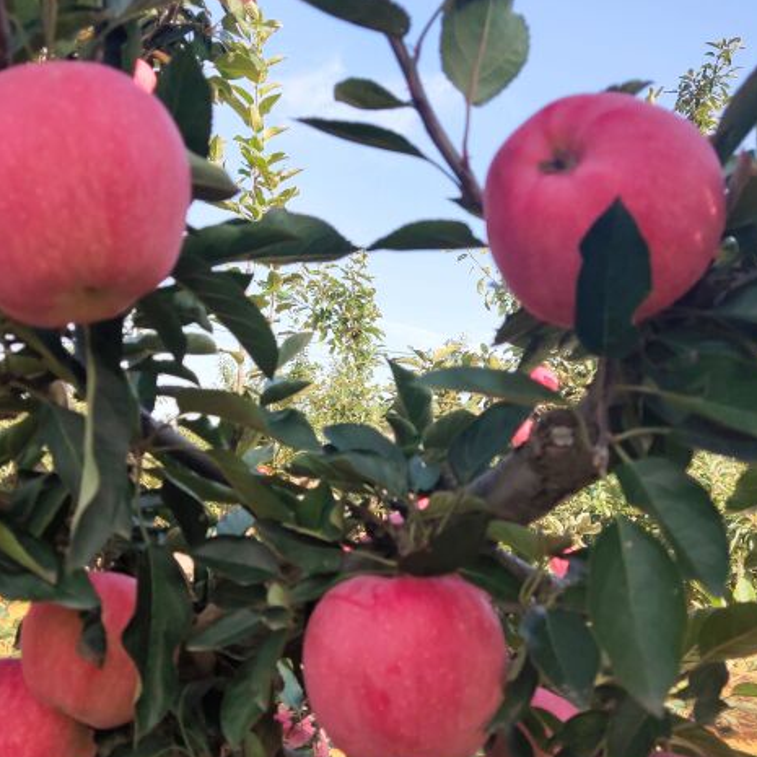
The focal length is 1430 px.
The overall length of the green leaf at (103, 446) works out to 8.4 cm.
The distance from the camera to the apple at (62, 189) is 45.0 cm.
